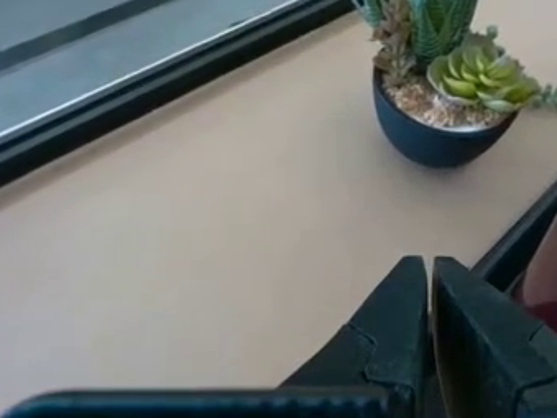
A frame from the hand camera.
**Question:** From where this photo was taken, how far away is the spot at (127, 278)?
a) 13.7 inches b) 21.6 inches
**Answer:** a) 13.7 inches

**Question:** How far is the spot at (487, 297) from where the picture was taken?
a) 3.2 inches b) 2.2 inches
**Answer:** a) 3.2 inches

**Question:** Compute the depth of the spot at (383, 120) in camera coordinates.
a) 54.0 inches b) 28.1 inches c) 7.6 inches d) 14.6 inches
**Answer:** d) 14.6 inches

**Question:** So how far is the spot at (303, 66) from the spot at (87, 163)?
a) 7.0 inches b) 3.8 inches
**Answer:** a) 7.0 inches

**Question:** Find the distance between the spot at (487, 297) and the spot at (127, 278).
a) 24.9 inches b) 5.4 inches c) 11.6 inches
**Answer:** c) 11.6 inches

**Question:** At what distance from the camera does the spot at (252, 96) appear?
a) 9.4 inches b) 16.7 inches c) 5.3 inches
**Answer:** b) 16.7 inches

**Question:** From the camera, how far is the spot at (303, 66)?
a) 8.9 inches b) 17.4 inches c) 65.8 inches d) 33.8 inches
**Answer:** b) 17.4 inches

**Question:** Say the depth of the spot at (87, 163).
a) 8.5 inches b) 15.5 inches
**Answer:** b) 15.5 inches

